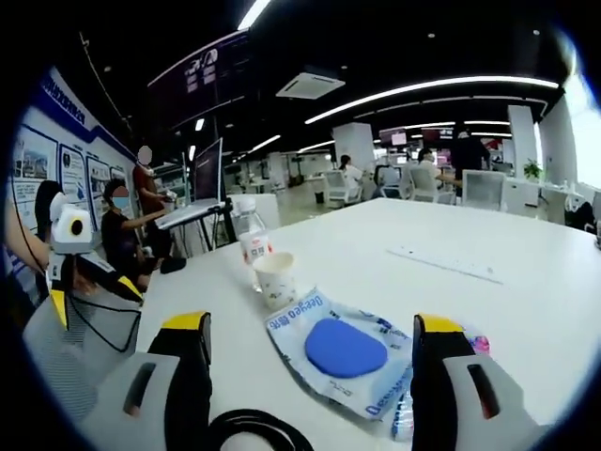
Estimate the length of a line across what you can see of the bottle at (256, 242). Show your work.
True size ≈ 5.1 cm
Opposite edges: (241, 247), (268, 239)
Size in the image = √((268 − 241)² + (247 − 239)²) = 28 px
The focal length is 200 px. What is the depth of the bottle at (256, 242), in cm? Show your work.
Distance = focal length × true size / size in the image = 200 × 5.1 / 28 = 36.4 cm
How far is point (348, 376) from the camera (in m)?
0.162
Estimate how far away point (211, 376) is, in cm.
17.5
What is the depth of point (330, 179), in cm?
345.0
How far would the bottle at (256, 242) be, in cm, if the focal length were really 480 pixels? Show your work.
Distance = focal length × true size / size in the image = 480 × 5.1 / 28 = 87.4 cm
